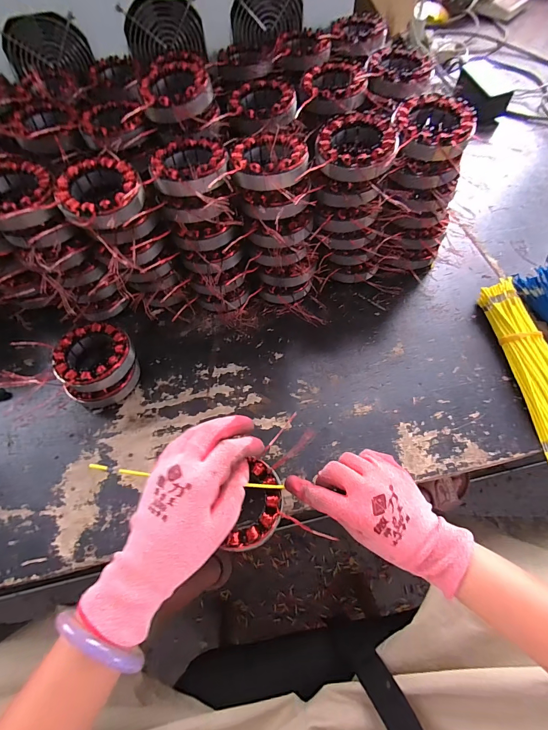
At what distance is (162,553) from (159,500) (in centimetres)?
3.7

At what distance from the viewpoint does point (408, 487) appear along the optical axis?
299 millimetres

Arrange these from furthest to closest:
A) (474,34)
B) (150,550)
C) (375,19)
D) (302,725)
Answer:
(474,34), (375,19), (302,725), (150,550)

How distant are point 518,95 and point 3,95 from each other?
1018 millimetres

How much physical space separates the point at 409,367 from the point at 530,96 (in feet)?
2.644

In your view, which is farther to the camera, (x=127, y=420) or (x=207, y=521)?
(x=127, y=420)

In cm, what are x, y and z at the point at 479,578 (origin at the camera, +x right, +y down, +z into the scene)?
(16.8, 17.5, 27.2)

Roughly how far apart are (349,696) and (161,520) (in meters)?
0.310

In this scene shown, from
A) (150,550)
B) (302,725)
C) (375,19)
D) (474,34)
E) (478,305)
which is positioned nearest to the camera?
(150,550)

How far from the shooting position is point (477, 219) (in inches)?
21.80

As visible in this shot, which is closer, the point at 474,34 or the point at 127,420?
the point at 127,420

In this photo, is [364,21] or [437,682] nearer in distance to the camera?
[437,682]

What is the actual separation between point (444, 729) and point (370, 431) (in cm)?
29.4

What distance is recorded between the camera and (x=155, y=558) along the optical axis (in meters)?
0.240

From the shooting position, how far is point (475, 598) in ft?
0.894

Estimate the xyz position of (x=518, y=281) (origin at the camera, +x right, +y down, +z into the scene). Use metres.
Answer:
(0.346, -0.118, 0.470)

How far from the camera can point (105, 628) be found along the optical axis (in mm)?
222

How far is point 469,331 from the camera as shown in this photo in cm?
45.3

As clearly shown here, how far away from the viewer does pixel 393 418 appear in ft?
1.304

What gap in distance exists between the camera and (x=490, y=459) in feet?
1.203

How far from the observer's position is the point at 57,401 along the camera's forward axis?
0.426 m

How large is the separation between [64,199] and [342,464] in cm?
38.3

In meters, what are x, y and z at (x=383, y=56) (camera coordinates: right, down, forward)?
(0.150, -0.423, 0.454)
